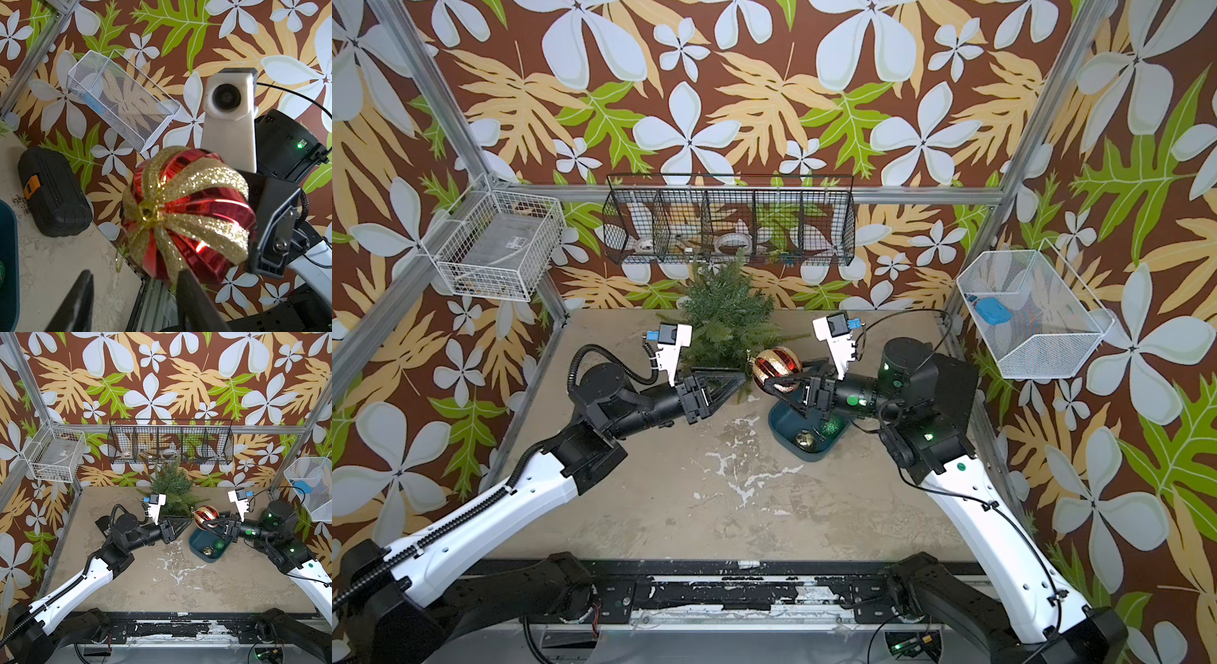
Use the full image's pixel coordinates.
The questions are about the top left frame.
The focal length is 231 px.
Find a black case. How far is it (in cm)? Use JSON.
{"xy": [53, 191], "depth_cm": 58.3}
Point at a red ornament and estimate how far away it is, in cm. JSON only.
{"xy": [187, 213], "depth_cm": 10.6}
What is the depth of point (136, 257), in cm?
12.1
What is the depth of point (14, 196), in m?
0.574
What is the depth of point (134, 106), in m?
0.698
